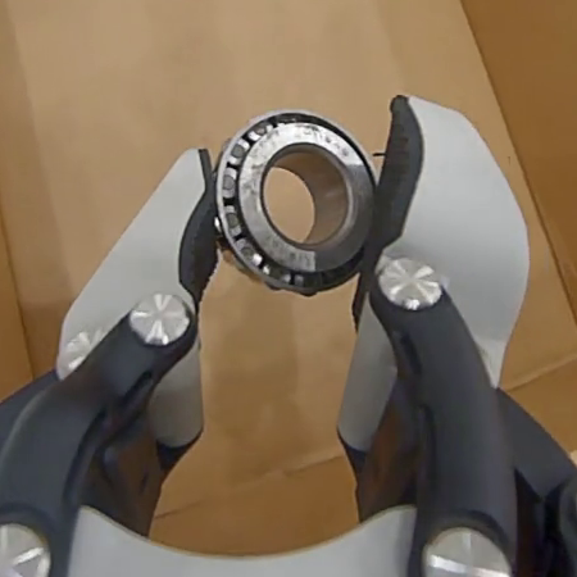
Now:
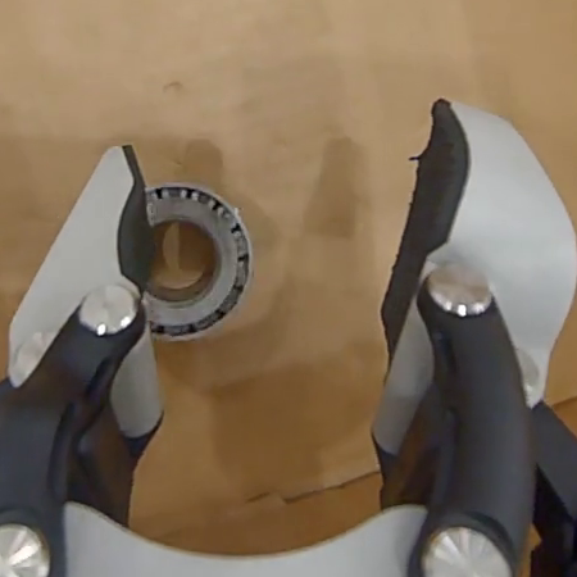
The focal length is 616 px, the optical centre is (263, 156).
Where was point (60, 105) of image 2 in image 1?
[122, 159]
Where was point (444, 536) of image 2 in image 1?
on the gripper
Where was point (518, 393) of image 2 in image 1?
on the gripper
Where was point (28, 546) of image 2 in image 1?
on the gripper
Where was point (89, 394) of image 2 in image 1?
on the gripper
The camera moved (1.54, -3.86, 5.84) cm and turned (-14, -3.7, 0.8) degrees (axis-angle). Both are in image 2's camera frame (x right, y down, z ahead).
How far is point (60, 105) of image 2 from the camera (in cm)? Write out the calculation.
Same point in image 1: (122, 159)
Lens distortion: small
Without the rotation = (122, 159) rotated by (14, 3.7, -0.8) degrees = (159, 8)
Shift in x = 159 - 60 = 99 px
Pixels from centre = 159 - 263 = -104 px
Depth = (focal length × move right - pixels from centre × move ahead) / shift = (616 × 1.54 - (-104) × 5.84) / 99 = (948.64 - (-607.36)) / 99 = 1556 / 99 = 15.7 cm
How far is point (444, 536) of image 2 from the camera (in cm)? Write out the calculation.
Same point in image 1: it moves with the camera, so can't triangulate
Estimated depth ≈ 5.7 cm
